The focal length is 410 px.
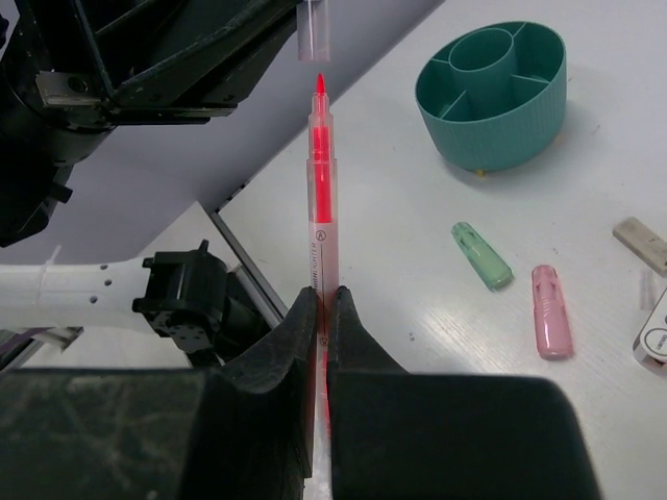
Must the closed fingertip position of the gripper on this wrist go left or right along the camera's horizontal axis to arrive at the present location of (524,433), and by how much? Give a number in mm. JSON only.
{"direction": "right", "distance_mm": 20}

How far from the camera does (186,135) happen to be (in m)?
0.629

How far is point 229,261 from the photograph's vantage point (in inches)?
22.76

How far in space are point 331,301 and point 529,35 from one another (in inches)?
16.90

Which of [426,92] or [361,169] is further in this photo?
[361,169]

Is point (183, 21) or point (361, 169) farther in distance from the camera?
point (361, 169)

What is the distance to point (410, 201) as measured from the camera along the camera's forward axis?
0.497m

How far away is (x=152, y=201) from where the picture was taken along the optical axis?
65.4 cm

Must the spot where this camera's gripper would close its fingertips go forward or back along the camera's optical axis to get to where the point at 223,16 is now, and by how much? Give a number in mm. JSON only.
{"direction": "back", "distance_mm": 21}

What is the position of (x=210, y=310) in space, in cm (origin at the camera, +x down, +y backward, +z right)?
(6.1, -38.7, -12.6)

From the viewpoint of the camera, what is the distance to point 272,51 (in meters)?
0.145

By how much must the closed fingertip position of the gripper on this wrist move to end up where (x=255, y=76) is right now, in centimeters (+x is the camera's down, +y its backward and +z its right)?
(-8.6, -1.1, -2.8)

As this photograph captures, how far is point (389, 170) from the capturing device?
540 millimetres

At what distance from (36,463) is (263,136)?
709 millimetres

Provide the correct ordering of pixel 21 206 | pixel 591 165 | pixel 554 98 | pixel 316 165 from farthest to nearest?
pixel 591 165 → pixel 554 98 → pixel 21 206 → pixel 316 165

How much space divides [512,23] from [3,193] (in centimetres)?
47.6

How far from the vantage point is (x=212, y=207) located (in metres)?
0.714

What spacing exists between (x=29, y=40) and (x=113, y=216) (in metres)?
0.524

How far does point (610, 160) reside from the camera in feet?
1.340

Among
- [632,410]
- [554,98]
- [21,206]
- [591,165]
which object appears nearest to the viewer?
[21,206]

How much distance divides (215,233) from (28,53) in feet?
1.501

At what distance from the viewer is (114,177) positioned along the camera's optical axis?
0.604 metres

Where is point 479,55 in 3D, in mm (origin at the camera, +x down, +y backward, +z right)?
(-203, -430, 146)

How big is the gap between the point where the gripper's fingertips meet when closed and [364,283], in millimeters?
320

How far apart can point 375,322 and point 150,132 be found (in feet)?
1.430

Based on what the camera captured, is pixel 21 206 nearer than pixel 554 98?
Yes

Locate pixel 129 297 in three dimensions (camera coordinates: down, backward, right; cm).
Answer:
(4.7, -37.8, -19.8)
